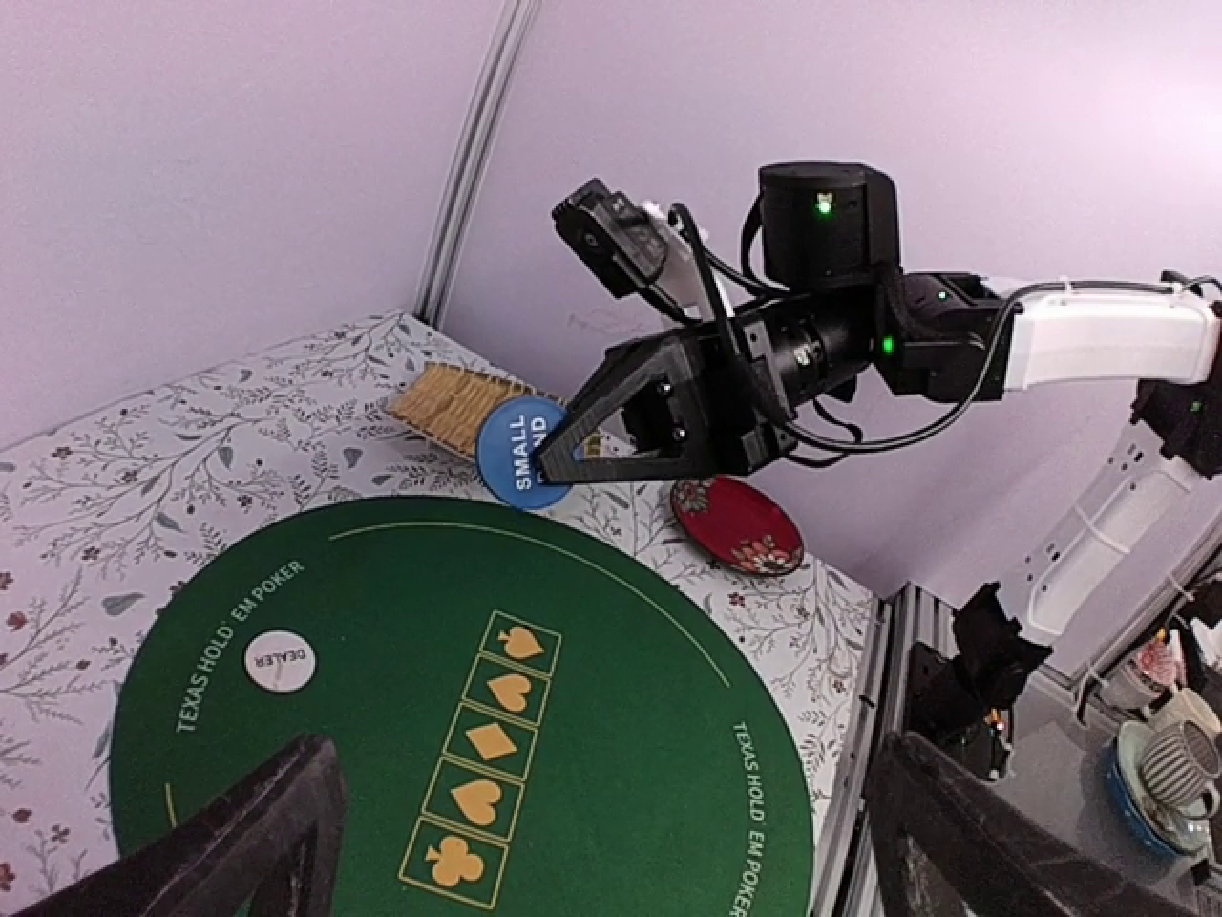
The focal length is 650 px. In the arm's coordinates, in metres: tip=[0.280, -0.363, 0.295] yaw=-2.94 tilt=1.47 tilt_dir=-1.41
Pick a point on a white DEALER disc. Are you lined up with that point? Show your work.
White DEALER disc: at (281, 663)
Spot straight below the gripper: below the picture
Gap right in the picture ≈ -0.120 m
Gap up in the picture ≈ 0.190 m
Picture right, in the arm's axes = (cos(yaw), sin(yaw)) = (cos(-2.94), sin(-2.94)) = (-0.980, -0.200)
Picture up, in the arm's axes = (-sin(yaw), cos(yaw)) = (0.200, -0.980)
Move = gap right · picture right + gap up · picture up = -0.120 · (-0.980, -0.200) + 0.190 · (0.200, -0.980) = (0.156, -0.162) m
Goal = tip + move = (0.280, -0.363) + (0.156, -0.162) = (0.436, -0.525) m
Length of the move = √(0.156² + (-0.162)²) = 0.225 m
Lined up (within 0.02 m)? 0.225 ≥ 0.02, so no
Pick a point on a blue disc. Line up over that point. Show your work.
Blue disc: at (520, 425)
Spot straight below the gripper: below the picture
Gap right in the picture ≈ -0.020 m
Gap up in the picture ≈ 0.183 m
Picture right, in the arm's axes = (cos(yaw), sin(yaw)) = (cos(-2.94), sin(-2.94)) = (-0.980, -0.200)
Picture up, in the arm's axes = (-sin(yaw), cos(yaw)) = (0.200, -0.980)
Move = gap right · picture right + gap up · picture up = -0.020 · (-0.980, -0.200) + 0.183 · (0.200, -0.980) = (0.056, -0.175) m
Goal = tip + move = (0.280, -0.363) + (0.056, -0.175) = (0.336, -0.538) m
Length of the move = √(0.056² + (-0.175)²) = 0.184 m
Lined up to begin with (within 0.02 m)? 0.184 ≥ 0.02, so no
